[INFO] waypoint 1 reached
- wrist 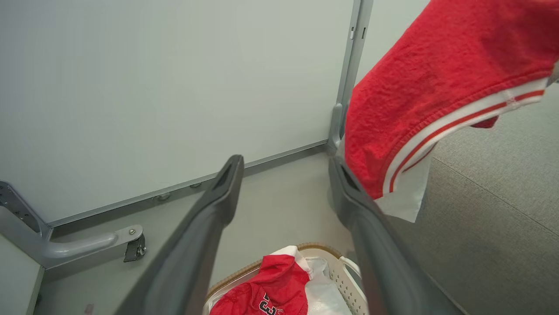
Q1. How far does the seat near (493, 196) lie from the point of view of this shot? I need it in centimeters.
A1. It's roughly 32.2 cm from the lens.

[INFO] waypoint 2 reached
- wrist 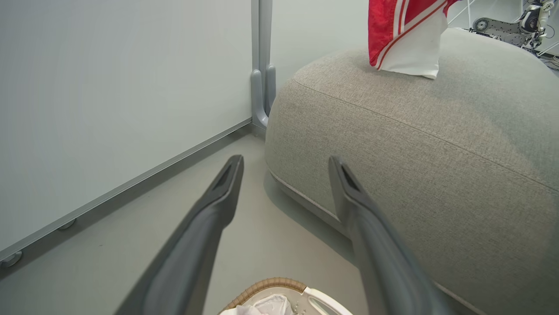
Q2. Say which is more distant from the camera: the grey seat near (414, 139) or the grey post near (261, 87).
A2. The more distant is the grey post.

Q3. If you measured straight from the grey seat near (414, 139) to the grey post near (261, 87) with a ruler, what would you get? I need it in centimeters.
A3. About 50.2 cm.

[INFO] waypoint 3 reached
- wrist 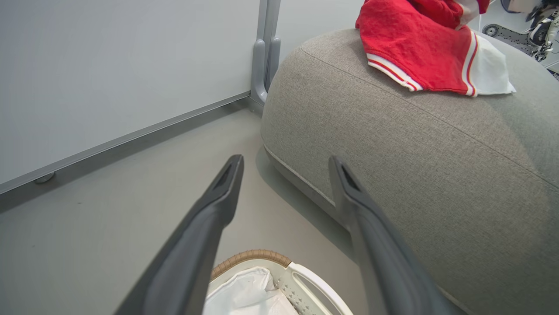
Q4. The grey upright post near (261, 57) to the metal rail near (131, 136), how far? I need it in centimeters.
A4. It's about 41.1 cm.

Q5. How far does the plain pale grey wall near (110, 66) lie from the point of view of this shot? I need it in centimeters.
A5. The depth is 37.2 cm.

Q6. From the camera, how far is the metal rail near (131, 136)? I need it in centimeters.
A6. Somewhere near 48.2 cm.

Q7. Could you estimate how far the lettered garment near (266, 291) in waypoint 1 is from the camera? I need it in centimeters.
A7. Maybe 36.3 cm.

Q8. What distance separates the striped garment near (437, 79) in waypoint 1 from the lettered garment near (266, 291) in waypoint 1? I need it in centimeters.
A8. It's about 38.9 cm.

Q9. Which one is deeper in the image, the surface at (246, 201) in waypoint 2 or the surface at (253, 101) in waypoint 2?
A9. That would be the surface at (253, 101) in waypoint 2.

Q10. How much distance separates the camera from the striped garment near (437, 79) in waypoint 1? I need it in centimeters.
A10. Estimated at 16.2 cm.

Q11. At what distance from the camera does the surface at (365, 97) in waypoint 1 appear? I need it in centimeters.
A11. 20.5 cm, roughly.

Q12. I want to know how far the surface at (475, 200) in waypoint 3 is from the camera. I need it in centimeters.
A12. Approximately 24.1 cm.

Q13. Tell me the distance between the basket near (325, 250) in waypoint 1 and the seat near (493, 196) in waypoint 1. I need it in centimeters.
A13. roughly 29.7 cm

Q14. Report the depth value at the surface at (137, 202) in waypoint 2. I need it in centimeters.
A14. Somewhere near 52.5 cm.

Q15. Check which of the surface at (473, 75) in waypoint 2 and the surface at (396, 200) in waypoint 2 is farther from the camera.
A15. Probably the surface at (473, 75) in waypoint 2.

